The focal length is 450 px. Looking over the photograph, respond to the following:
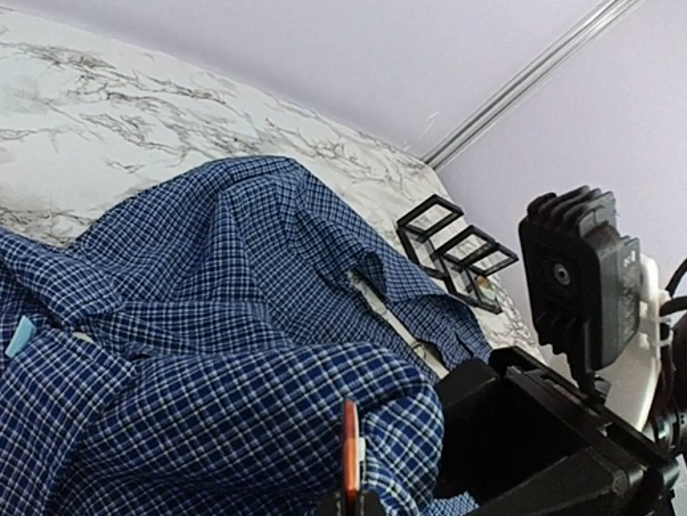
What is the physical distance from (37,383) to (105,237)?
0.144 m

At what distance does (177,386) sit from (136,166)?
25.2cm

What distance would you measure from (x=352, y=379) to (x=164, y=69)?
44.8 centimetres

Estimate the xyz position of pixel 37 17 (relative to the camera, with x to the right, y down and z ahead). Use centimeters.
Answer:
(-31.7, -25.3, 34.7)

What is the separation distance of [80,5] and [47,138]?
0.228 m

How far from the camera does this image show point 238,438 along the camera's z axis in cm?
13.9

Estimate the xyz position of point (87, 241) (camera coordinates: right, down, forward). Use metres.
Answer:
(-0.165, -0.012, 0.257)

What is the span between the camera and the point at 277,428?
0.138 metres

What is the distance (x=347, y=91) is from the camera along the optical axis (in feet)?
2.264

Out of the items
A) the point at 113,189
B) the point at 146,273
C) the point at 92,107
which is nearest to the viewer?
the point at 146,273

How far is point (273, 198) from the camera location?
396mm

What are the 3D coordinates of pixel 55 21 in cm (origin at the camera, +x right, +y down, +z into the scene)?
(-31.7, -26.3, 37.8)

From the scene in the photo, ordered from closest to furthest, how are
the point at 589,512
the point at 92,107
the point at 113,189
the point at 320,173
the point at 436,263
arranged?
the point at 589,512, the point at 113,189, the point at 92,107, the point at 320,173, the point at 436,263

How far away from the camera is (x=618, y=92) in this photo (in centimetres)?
70.2

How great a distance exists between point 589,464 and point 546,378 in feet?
0.178

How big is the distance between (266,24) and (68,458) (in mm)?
545

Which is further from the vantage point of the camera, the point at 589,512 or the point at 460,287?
the point at 460,287

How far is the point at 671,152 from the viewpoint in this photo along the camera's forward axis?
63.3 centimetres

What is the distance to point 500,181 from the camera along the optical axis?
0.861 m

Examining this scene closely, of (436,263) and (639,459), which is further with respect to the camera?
(436,263)

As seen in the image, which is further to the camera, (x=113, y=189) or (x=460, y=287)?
(x=460, y=287)

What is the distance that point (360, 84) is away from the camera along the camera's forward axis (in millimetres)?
690

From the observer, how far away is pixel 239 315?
0.245 meters
